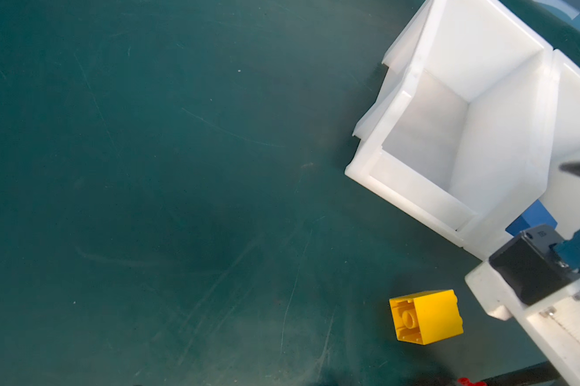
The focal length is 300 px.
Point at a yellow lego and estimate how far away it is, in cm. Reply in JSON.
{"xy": [427, 319], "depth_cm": 21.7}
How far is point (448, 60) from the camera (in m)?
0.303
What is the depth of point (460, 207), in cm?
23.4
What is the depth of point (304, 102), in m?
0.258
